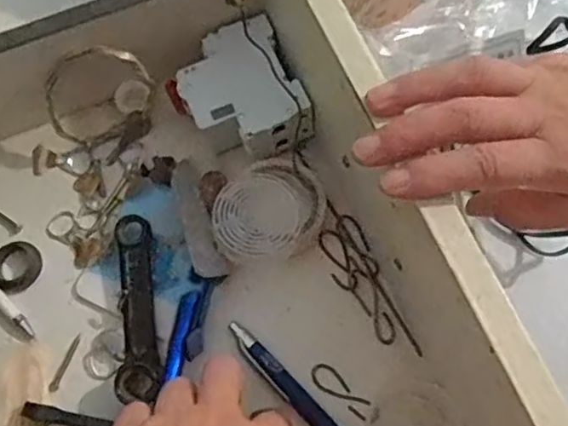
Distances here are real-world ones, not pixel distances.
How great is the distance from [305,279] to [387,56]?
244 millimetres

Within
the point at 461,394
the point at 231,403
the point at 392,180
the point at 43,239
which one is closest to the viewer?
the point at 392,180

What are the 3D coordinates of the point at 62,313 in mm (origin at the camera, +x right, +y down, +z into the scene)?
(-132, 60, 381)

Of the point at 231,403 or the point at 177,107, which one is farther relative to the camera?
the point at 177,107

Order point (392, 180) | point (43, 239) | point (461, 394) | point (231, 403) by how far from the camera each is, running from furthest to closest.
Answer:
point (43, 239), point (461, 394), point (231, 403), point (392, 180)

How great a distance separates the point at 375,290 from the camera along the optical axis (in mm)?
381

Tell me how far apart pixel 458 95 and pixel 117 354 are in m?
0.236

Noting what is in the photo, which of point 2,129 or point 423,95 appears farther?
point 2,129

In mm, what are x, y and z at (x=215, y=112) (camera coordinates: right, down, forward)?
(-40, -60, 383)

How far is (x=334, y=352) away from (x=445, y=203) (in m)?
0.132

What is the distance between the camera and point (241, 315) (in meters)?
0.376

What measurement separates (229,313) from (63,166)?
14.5 cm

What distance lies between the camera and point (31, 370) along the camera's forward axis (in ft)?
1.194

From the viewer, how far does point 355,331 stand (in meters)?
0.375

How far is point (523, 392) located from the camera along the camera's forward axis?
0.251 meters

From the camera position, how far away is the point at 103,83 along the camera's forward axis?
423 millimetres

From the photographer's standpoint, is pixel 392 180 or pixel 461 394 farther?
pixel 461 394

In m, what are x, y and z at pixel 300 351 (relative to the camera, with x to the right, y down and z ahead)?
(0.009, 0.080, 0.371)

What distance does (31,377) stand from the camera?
1.186ft

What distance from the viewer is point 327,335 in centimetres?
37.5

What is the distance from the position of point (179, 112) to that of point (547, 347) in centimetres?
36.2

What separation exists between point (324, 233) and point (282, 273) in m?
0.036

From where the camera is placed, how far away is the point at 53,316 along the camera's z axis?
1.246ft
